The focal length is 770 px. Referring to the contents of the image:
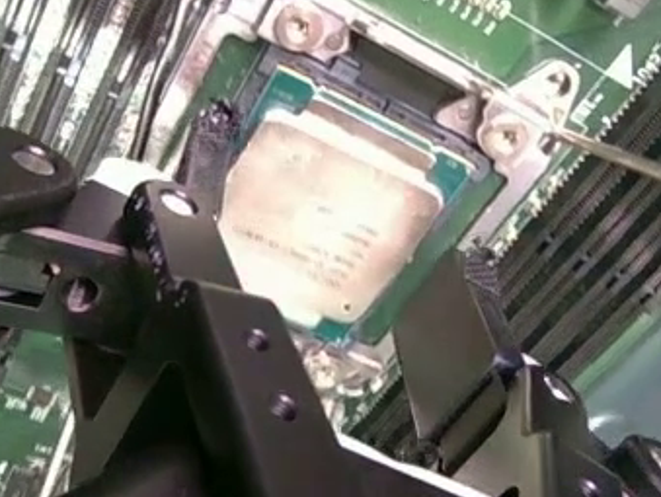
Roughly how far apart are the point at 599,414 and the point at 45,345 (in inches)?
5.44

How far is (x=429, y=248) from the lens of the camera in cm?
17.2

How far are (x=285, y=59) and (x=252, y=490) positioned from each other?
0.095 metres

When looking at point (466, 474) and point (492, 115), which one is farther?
point (492, 115)

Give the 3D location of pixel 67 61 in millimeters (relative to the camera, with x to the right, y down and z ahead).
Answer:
(-49, -35, 141)

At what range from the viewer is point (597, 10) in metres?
0.147

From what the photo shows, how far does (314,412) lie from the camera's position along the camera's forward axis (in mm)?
80

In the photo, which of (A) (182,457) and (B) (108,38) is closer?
(A) (182,457)

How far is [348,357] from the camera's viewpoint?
184mm

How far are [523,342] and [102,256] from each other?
12.0cm

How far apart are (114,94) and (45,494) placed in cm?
12.2

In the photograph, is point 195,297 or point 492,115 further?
point 492,115

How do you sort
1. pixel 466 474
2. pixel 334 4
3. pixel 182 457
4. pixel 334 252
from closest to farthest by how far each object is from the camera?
1. pixel 182 457
2. pixel 466 474
3. pixel 334 4
4. pixel 334 252

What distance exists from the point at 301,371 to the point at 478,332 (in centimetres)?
5.5

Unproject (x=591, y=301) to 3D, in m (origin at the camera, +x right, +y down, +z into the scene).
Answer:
(0.061, 0.012, 0.184)

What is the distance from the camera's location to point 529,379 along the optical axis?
121mm

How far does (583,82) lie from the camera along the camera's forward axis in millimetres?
154

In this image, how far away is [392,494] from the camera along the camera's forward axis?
86 millimetres

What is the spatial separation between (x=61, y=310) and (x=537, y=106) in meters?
0.100

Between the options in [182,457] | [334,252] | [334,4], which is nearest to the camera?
[182,457]

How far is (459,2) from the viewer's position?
143 millimetres

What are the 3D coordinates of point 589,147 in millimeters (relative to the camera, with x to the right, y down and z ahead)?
(47, -18, 143)

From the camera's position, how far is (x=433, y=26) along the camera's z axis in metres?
0.145
